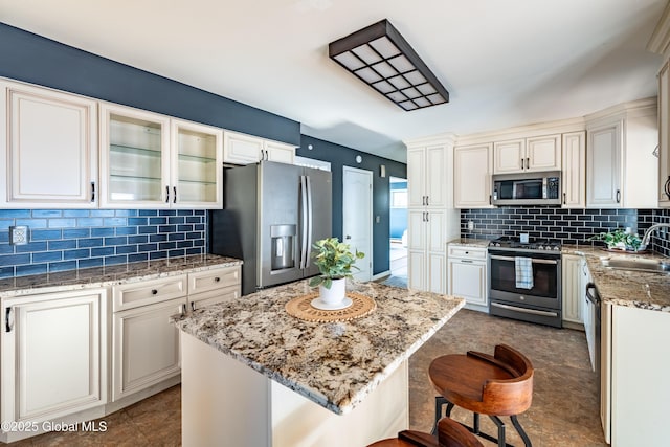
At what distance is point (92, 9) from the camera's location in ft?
5.58

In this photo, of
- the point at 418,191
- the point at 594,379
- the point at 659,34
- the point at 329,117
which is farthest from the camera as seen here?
the point at 418,191

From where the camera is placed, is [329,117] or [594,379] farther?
[329,117]

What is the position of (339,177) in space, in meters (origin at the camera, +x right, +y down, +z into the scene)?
(0.08, -0.76, 4.94)

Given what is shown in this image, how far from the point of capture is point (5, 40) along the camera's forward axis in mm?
1830

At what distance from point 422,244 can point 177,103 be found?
3468mm

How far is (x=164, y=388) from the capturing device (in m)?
2.31

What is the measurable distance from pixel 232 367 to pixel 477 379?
103 centimetres

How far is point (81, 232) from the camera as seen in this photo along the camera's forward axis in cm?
230

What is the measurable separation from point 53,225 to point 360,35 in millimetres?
2524

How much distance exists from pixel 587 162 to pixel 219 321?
4.19 m

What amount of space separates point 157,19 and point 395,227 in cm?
894

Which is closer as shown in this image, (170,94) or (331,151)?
(170,94)

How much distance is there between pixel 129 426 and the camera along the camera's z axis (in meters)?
1.92

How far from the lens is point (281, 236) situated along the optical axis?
2738 millimetres

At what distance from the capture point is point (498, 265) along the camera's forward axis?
3756 millimetres

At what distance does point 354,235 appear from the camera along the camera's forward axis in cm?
521

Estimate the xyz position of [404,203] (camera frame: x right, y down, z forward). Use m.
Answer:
(2.31, -0.66, 9.92)

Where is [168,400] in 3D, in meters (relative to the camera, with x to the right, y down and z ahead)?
(-1.22, 1.29, 2.19)

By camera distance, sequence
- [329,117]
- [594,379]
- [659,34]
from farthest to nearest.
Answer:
[329,117] > [594,379] > [659,34]

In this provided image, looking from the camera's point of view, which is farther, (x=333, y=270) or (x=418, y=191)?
(x=418, y=191)

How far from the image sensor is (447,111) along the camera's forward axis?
3.28 meters

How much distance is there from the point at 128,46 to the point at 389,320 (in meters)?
2.46
